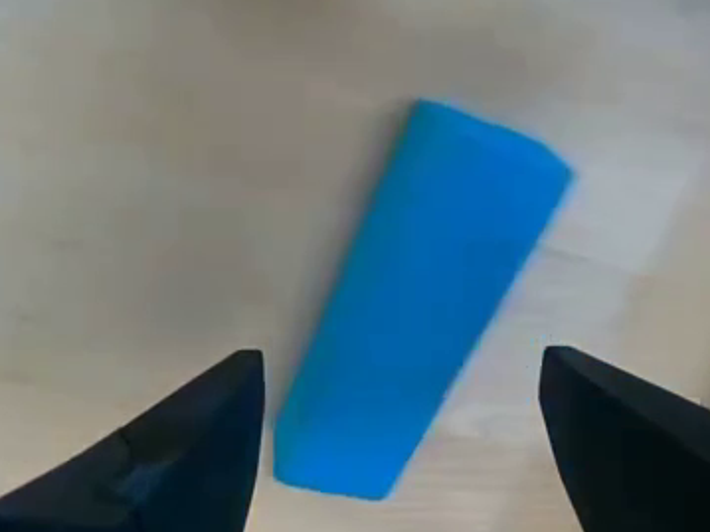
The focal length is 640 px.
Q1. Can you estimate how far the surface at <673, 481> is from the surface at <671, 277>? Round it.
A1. about 0.07m

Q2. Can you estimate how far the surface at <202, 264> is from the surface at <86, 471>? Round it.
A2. about 0.06m

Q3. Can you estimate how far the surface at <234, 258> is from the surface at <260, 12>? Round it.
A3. about 0.04m

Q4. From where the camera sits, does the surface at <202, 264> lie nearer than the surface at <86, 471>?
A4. no

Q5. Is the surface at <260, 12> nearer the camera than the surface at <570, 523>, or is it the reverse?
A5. the surface at <260, 12>

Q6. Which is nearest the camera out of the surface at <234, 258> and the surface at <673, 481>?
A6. the surface at <673, 481>

